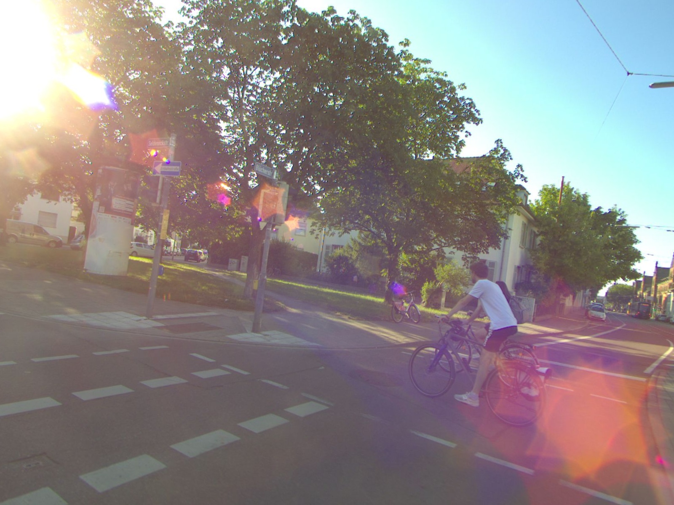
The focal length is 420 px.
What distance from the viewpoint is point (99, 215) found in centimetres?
1386

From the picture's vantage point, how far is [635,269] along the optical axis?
128 feet

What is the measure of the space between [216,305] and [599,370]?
10.1 m

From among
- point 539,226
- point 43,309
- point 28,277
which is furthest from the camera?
point 539,226

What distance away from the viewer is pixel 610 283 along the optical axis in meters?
43.1

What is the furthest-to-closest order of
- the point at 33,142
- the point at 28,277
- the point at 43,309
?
the point at 33,142 > the point at 28,277 > the point at 43,309

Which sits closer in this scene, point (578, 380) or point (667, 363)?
point (578, 380)

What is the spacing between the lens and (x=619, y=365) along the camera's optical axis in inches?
464

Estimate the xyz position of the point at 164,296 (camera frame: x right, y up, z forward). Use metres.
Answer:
(-4.94, -1.20, 11.71)

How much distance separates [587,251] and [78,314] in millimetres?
33060

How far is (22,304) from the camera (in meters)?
8.51

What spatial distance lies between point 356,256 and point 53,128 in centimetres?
2251

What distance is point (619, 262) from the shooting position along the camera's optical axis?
3919 centimetres

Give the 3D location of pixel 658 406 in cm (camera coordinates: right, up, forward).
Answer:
(531, -246, 697)

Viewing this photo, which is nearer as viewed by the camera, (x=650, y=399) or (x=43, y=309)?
(x=650, y=399)

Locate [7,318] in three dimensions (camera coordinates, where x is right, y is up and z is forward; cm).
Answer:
(-587, -114, 721)

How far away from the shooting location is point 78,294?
35.0ft

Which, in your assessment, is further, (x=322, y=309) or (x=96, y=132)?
(x=96, y=132)

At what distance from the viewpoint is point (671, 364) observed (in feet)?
44.6

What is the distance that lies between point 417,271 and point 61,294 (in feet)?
75.6

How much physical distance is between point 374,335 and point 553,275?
2656 cm

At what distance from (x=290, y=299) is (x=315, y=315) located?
4623mm

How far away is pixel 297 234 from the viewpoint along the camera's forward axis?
174 ft
